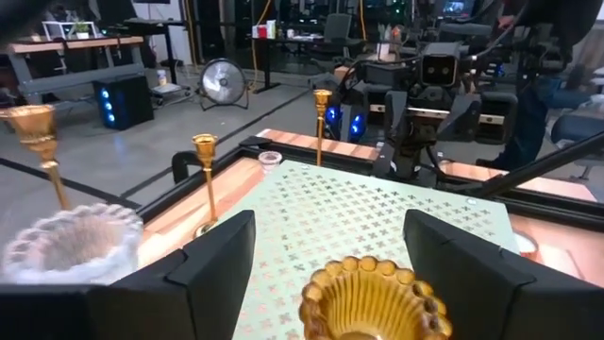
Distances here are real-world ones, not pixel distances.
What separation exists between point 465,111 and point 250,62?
199.72 inches

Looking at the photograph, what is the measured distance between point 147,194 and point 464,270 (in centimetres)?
236.4

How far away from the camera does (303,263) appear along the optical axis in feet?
0.773

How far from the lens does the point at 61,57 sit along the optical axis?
2946mm

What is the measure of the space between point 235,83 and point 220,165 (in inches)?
130.60

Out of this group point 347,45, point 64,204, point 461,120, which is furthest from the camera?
point 347,45

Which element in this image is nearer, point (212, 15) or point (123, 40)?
point (123, 40)

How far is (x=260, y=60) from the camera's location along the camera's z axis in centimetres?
496.2

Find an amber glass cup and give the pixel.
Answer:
[372,301]

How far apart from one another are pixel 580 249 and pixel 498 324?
1.972ft

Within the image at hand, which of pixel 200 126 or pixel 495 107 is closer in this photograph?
pixel 495 107

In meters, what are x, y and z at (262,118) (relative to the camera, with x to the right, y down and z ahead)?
(-0.481, -0.639, 3.590)

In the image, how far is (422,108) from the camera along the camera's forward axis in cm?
43.0

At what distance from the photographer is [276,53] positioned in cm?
493.1

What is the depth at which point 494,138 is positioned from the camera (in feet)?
1.305

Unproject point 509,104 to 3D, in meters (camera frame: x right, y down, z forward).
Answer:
(0.262, -0.087, 0.386)

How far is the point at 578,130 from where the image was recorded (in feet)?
6.274

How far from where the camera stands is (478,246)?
7.5 centimetres
